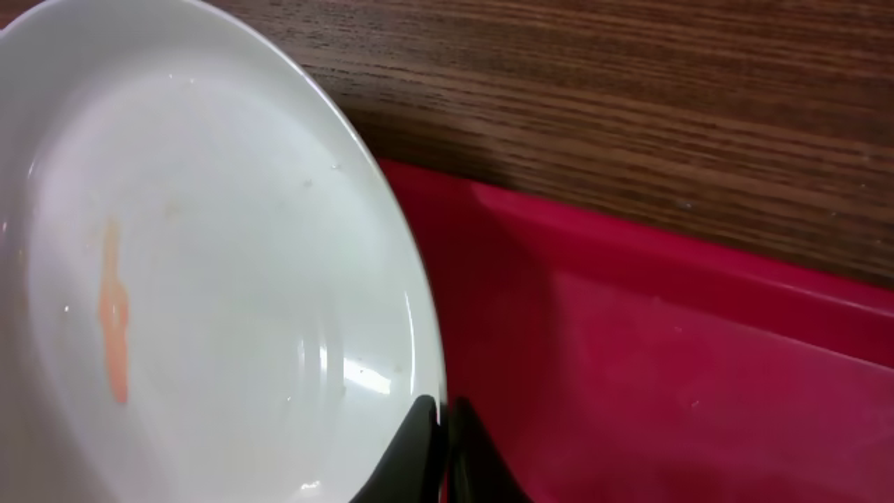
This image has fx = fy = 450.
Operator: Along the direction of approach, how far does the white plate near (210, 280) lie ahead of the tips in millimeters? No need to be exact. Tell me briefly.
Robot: 46 millimeters forward.
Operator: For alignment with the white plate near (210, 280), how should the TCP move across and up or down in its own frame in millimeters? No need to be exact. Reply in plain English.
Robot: Needs 69 millimeters left and 7 millimeters up to point at the white plate near (210, 280).
